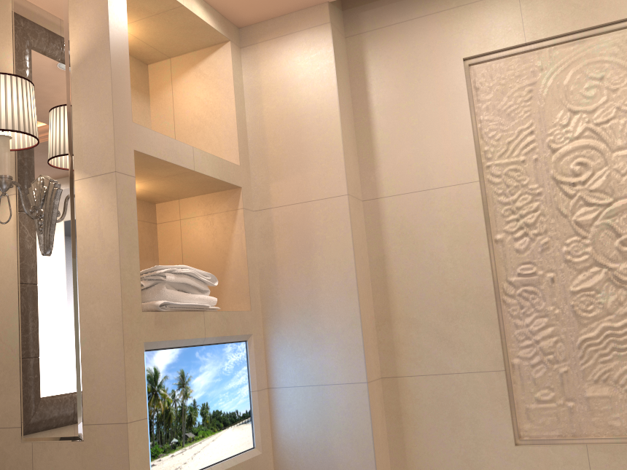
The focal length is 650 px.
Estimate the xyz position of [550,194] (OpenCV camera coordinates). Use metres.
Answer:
(0.79, -0.13, 2.15)

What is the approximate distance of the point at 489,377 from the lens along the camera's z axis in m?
2.14

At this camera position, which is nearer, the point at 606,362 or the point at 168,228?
the point at 606,362

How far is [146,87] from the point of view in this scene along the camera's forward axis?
8.24 feet

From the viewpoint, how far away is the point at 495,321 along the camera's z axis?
2.15 metres

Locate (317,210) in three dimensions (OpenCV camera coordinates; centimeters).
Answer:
(1, -8, 228)

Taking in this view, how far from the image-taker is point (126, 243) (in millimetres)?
1684

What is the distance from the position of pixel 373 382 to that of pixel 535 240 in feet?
2.36

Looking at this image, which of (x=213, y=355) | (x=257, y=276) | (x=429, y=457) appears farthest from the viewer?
(x=257, y=276)

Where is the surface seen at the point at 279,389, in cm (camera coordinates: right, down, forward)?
(-12, 54, 227)

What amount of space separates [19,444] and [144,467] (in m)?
0.37

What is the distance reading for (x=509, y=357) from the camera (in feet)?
7.04

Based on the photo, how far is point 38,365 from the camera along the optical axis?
5.62ft

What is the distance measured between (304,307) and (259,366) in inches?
10.2

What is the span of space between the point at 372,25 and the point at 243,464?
163cm

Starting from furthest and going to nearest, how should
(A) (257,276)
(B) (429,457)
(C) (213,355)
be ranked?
(A) (257,276)
(B) (429,457)
(C) (213,355)

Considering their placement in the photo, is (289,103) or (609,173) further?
(289,103)

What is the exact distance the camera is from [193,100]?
8.02 ft

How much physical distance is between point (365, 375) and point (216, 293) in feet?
1.99

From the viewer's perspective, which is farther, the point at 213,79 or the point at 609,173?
the point at 213,79

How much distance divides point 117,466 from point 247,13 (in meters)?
1.62

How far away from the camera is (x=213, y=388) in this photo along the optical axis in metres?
2.00

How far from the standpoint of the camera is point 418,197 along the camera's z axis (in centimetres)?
230
